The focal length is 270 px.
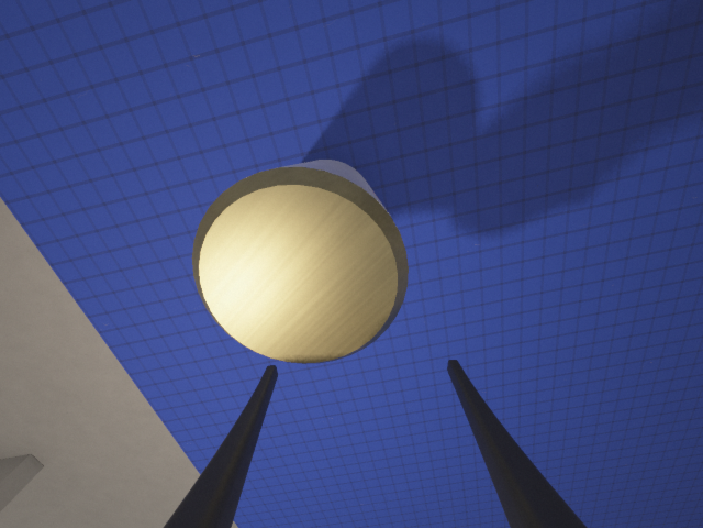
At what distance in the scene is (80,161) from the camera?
17.7 cm

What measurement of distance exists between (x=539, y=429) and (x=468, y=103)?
32.6 centimetres

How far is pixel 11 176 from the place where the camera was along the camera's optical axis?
18.0 centimetres

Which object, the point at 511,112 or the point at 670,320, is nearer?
the point at 511,112

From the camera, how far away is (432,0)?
149mm

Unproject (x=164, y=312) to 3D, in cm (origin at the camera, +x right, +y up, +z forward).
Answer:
(-15.7, -4.1, 22.3)

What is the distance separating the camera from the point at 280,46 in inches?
6.12

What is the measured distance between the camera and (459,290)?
219 mm

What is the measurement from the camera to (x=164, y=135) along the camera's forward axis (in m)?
0.172

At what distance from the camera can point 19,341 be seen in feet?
3.247

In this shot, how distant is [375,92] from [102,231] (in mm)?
216

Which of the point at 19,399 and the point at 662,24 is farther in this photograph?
the point at 19,399

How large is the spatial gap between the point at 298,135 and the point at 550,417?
0.358m

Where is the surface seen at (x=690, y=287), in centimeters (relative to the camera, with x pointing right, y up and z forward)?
(28.1, -2.0, 22.1)

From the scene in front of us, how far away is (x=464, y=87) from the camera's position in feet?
0.540

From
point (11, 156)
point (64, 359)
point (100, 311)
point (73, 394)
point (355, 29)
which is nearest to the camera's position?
point (355, 29)

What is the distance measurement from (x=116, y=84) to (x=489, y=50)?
22.4cm
